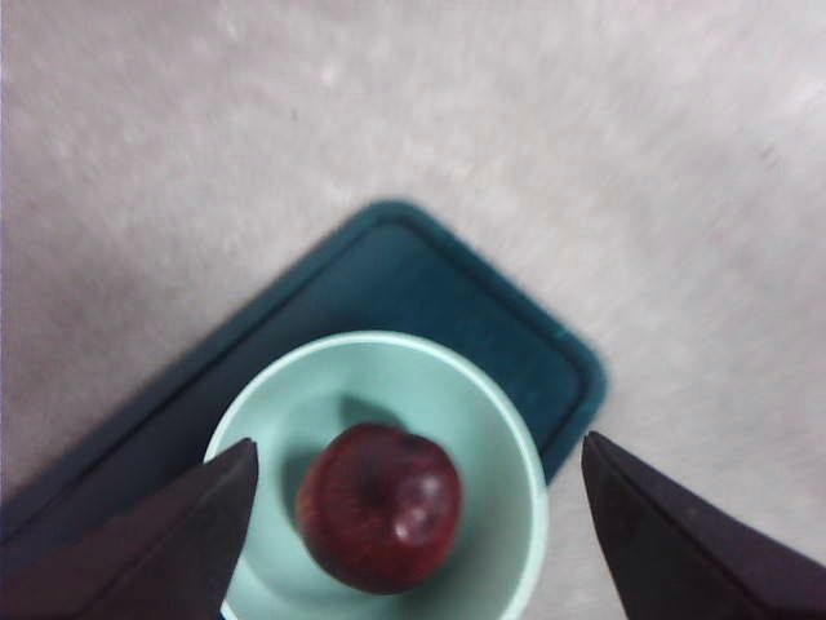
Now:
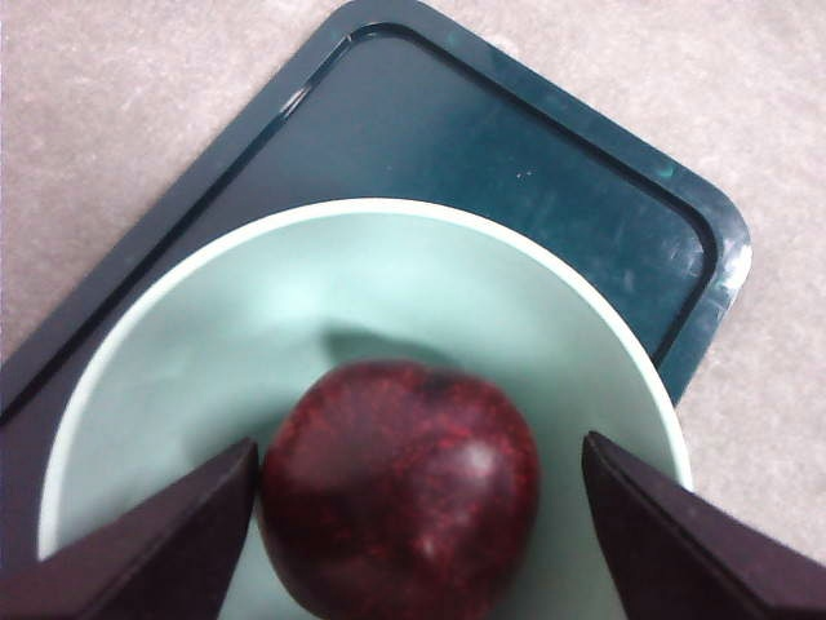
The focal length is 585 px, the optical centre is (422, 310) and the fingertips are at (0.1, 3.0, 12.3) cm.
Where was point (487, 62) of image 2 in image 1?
[457, 249]
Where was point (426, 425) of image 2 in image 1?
[404, 461]
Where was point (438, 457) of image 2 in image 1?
[409, 478]
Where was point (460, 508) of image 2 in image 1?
[419, 506]
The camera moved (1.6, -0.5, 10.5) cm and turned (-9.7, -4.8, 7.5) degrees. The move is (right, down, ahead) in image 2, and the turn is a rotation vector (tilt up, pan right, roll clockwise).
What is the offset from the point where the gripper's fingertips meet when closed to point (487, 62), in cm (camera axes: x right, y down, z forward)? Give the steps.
Match in image 1: (457, 249)
Lens distortion: small
Corrected for the turn = (457, 249) rotated by (9.7, 4.8, -7.5) degrees = (493, 138)
Disparity in y = 138 − 62 = 76 px
Pixels from centre = 138 − 310 = -172 px
Depth = (focal length × move down − pixels from centre × move ahead) / disparity = (585 × (-0.5) − (-172) × 10.5) / 76 = (-292.5 − (-1806)) / 76 = 1513.5 / 76 = 19.9 cm
Right of the camera = (x − centre x) × depth / focal length = (487 − 422) × 19.9 / 585 = 2.2 cm
Down from the camera = (y − centre y) × depth / focal length = (62 − 310) × 19.9 / 585 = -8.4 cm
From the fingertips = (right, down, depth) − fingertips = (2.2, -8.4, 19.9) − (0.1, 3.0, 12.3) = (2.1, -11.4, 7.6) cm
If I closed now, would that point be between the fingertips? no
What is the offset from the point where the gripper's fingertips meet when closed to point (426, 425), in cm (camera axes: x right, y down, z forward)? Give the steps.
Match in image 1: (404, 461)
Lens distortion: small
Corrected for the turn = (404, 461) rotated by (9.7, 4.8, -7.5) degrees = (466, 357)
Disparity in y = 357 − 425 = -68 px
Pixels from centre = 357 − 310 = 47 px
Depth = (focal length × move down − pixels from centre × move ahead) / disparity = (585 × (-0.5) − 47 × 10.5) / (-68) = (-292.5 − 493.5) / (-68) = -786 / (-68) = 11.6 cm
Right of the camera = (x − centre x) × depth / focal length = (426 − 422) × 11.6 / 585 = 0.1 cm
Down from the camera = (y − centre y) × depth / focal length = (425 − 310) × 11.6 / 585 = 2.3 cm
From the fingertips = (right, down, depth) − fingertips = (0.1, 2.3, 11.6) − (0.1, 3.0, 12.3) = (0.0, -0.7, -0.7) cm
If I closed now, would that point be between the fingertips? yes
